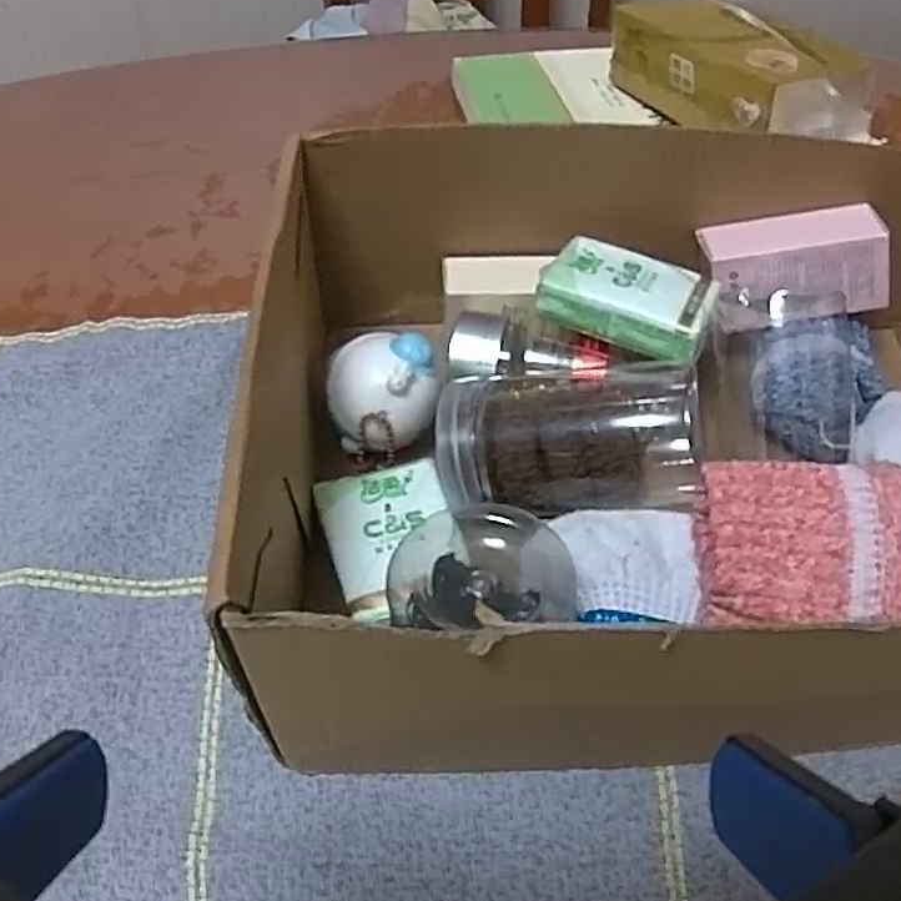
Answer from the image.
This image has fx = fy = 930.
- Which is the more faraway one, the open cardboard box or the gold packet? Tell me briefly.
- The gold packet is the more distant one.
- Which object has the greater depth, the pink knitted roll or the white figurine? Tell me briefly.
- The more distant is the white figurine.
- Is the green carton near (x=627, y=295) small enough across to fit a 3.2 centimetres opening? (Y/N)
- N.
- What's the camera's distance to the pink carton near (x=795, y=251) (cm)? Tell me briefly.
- Somewhere near 34.8 centimetres.
